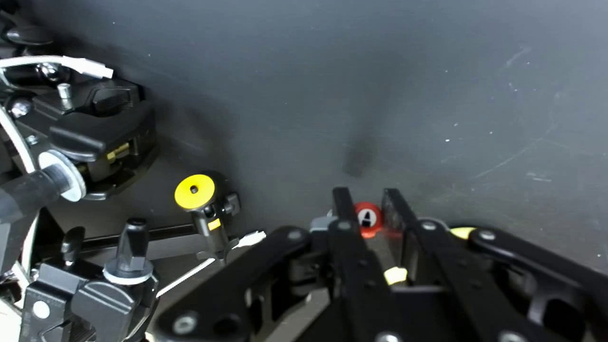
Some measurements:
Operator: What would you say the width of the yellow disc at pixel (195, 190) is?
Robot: roughly 3.4 cm
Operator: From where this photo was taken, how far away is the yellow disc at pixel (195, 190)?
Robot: roughly 29.1 cm
